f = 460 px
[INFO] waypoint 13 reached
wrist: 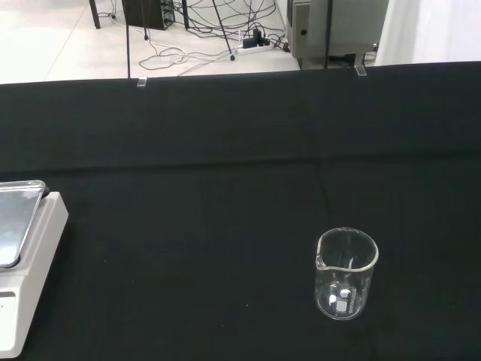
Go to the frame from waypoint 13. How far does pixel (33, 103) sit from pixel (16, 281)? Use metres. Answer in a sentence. Taking depth into account, pixel (16, 281) and pixel (33, 103) are 0.53 metres apart.
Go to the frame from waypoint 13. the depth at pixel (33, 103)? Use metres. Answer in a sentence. Pixel (33, 103) appears at a camera distance of 0.96 metres.
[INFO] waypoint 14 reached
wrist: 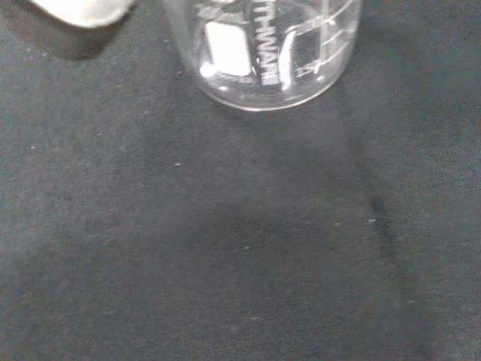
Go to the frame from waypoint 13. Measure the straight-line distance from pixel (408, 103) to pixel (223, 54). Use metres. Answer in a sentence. Pixel (408, 103) and pixel (223, 54) are 1.77 metres apart.
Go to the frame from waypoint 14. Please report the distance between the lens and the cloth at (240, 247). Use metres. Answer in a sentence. In camera coordinates, the cloth at (240, 247) has a depth of 0.14 metres.
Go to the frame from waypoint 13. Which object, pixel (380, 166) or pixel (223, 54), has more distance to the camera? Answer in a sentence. Of pixel (380, 166) and pixel (223, 54), the one sitting further away is pixel (223, 54).
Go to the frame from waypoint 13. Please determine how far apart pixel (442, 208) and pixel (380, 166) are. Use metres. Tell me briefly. Straight-line distance, pixel (442, 208) to pixel (380, 166): 0.12 metres.
